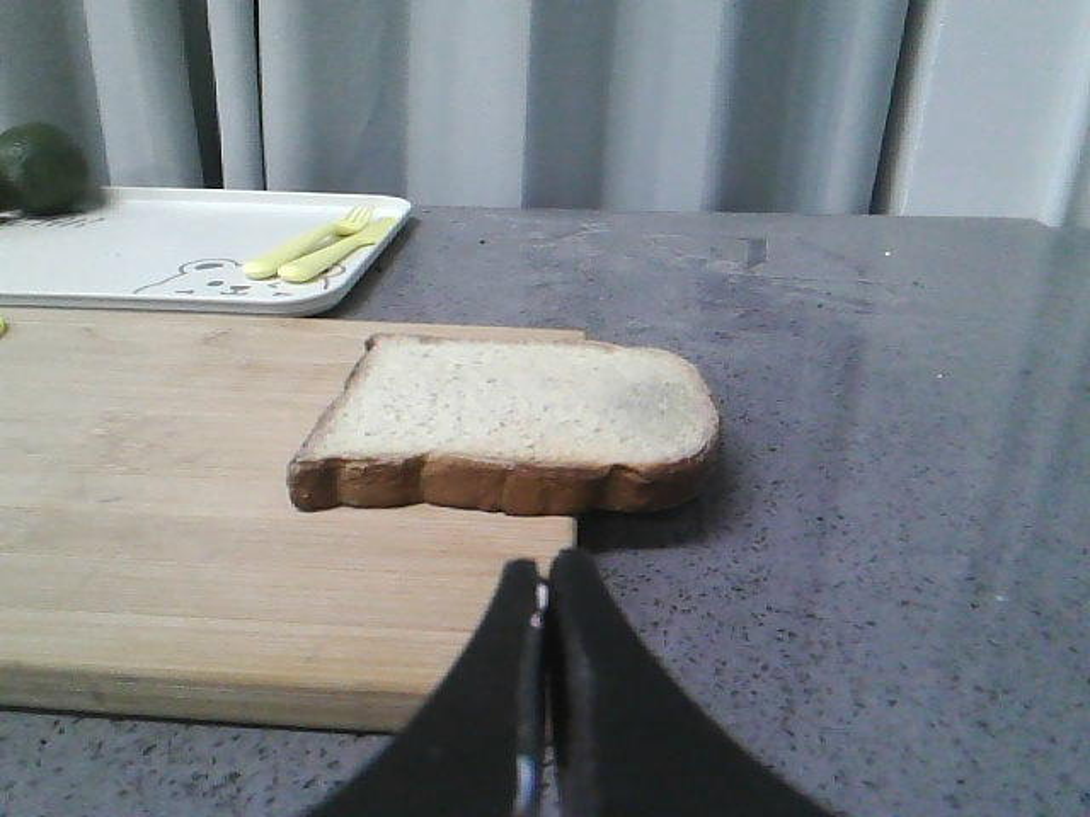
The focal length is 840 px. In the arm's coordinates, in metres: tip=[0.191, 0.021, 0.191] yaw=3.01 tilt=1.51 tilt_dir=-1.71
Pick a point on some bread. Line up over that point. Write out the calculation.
Bread: at (513, 419)
Spot straight below the gripper: below the image
Offset right in the image ~ -0.014 m
Offset up in the image ~ 0.168 m
Image right, in the arm's axes = (cos(yaw), sin(yaw)) = (cos(3.01), sin(3.01)) = (-0.991, 0.131)
Image up, in the arm's axes = (-sin(yaw), cos(yaw)) = (-0.131, -0.991)
Move = offset right * image right + offset up * image up = -0.014 * (-0.991, 0.131) + 0.168 * (-0.131, -0.991) = (-0.008, -0.168) m
Goal = tip + move = (0.191, 0.021) + (-0.008, -0.168) = (0.183, -0.147) m
Length of the move = sqrt((-0.008)**2 + (-0.168)**2) = 0.168 m
Lined up to begin with (within 0.02 m)? 0.168 >= 0.02, so no
